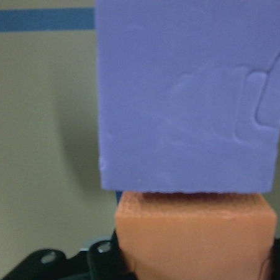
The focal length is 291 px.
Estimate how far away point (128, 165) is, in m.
0.093
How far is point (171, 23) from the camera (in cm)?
8.2
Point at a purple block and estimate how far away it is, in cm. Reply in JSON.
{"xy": [190, 94], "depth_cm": 8.7}
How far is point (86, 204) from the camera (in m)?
0.167
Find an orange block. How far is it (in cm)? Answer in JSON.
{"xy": [196, 242], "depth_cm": 10.5}
